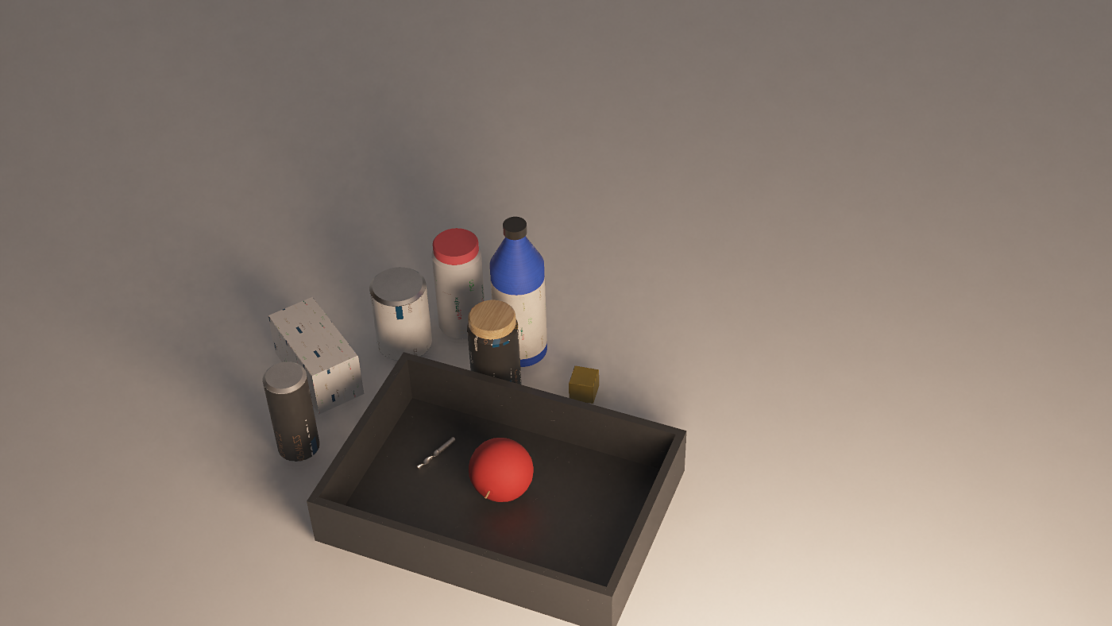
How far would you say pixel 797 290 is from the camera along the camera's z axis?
215.8cm

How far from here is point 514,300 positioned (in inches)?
77.92

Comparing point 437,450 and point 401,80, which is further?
point 401,80

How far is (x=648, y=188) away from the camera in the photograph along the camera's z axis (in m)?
2.324

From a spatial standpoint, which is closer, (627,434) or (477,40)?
(627,434)

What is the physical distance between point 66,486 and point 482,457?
1.738 feet

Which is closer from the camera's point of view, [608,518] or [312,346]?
[608,518]

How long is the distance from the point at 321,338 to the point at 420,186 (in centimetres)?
41.1

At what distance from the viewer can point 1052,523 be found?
185.9 centimetres

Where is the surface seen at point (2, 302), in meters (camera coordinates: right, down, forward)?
(-0.776, -0.015, 2.177)

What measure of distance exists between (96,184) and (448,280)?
669 mm

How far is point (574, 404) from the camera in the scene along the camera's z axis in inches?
75.27

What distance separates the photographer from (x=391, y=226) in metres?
2.276

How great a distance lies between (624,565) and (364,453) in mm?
377

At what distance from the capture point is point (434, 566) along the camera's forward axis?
1.801 m

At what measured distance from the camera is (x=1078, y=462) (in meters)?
1.925

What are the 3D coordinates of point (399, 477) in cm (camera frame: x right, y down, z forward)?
(-19.4, 20.4, 192.9)
